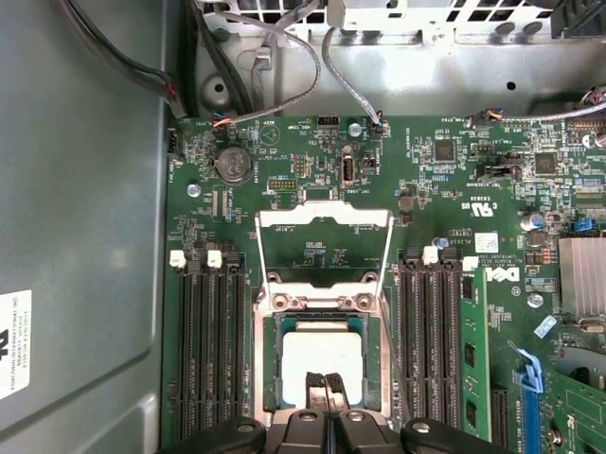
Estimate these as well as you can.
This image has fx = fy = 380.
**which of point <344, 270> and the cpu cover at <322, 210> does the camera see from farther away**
Point <344, 270>

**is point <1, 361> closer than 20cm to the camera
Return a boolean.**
True

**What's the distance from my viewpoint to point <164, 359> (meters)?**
0.210m

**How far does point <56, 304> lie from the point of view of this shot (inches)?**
5.0in

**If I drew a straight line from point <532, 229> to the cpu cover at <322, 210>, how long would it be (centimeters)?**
13.0cm

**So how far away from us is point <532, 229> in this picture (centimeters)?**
20.9cm

